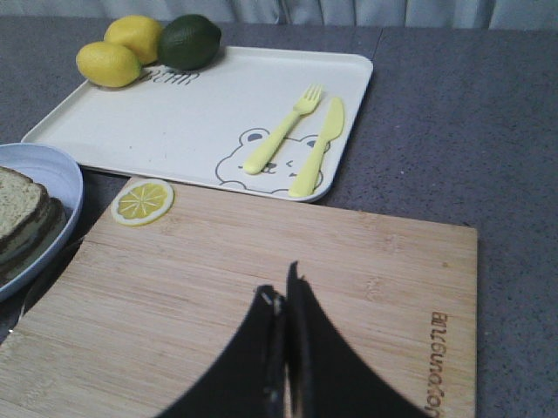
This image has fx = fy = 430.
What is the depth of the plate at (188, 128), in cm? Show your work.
Physical span ≈ 37.6 cm
Edges: (54, 108), (350, 129)
Apparent span = √((350 − 54)² + (129 − 108)²) = 297 px
Depth = focal length × physical span / apparent span = 430 × 37.6 / 297 = 54.4 cm
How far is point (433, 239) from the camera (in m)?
0.344
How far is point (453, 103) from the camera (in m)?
0.495
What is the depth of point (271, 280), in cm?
33.5
